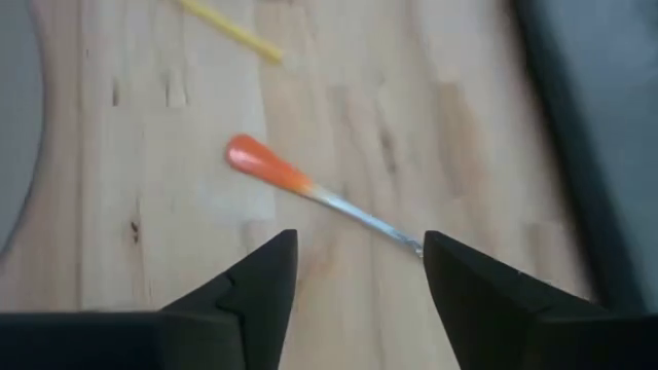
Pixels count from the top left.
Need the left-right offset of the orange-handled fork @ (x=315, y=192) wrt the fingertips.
0.020 m to the left
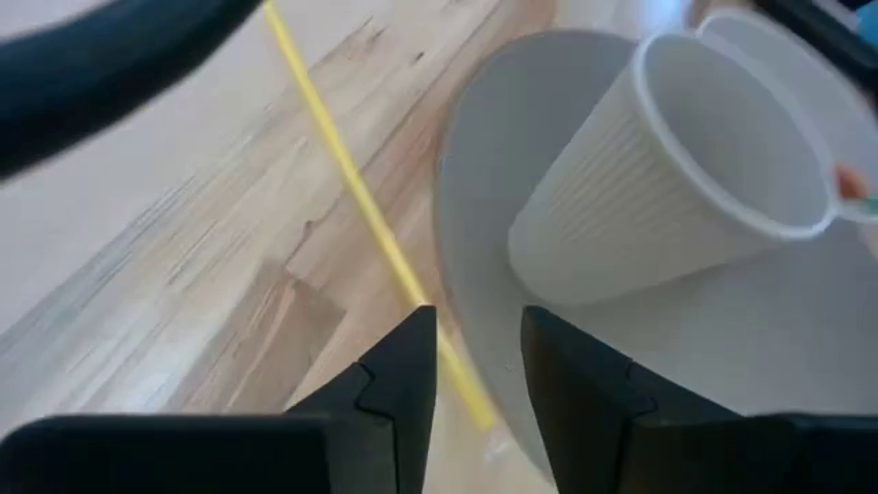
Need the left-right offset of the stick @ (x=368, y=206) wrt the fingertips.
0.045 m to the left
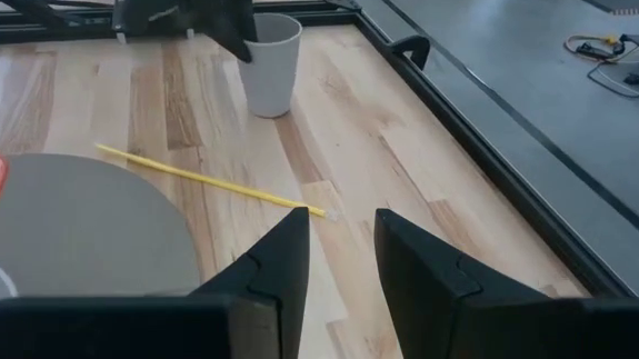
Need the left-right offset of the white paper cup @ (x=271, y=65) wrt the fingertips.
0.053 m to the left
